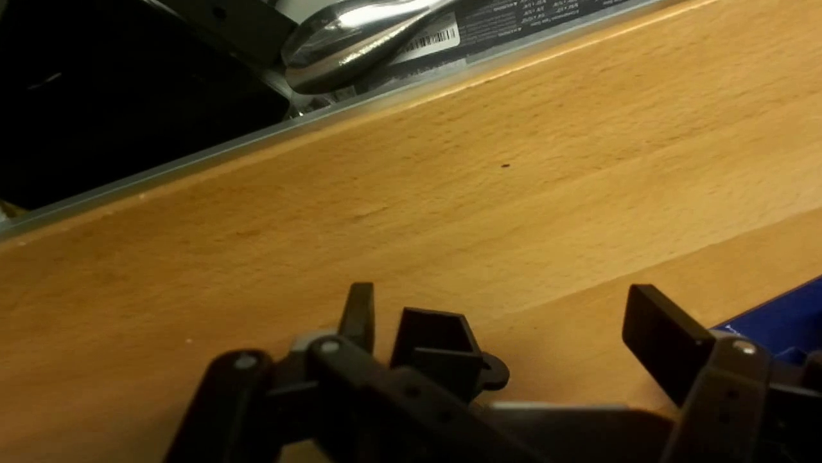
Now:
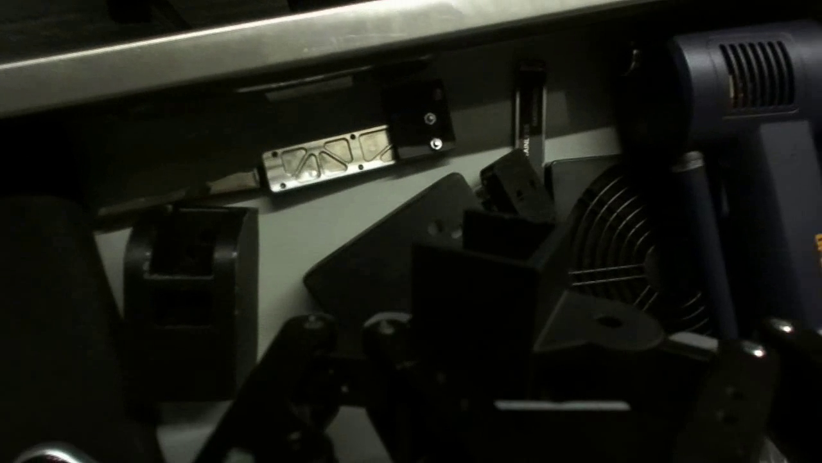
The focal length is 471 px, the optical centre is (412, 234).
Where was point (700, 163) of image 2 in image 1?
out of view
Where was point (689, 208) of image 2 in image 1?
out of view
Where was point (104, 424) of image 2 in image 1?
out of view
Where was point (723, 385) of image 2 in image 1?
on the gripper
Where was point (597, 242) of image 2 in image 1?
out of view
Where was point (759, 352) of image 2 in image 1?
on the gripper
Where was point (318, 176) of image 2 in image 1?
out of view
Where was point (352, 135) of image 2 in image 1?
out of view
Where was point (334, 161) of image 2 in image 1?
out of view
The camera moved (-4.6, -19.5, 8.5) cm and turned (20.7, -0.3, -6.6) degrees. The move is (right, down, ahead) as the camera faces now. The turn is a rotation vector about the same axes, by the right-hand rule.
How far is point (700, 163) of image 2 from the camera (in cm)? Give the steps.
Same point in image 1: out of view, so can't triangulate
Estimated depth ≈ 21.6 cm
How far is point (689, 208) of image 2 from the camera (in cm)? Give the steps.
Same point in image 1: out of view, so can't triangulate
Estimated depth ≈ 21.9 cm
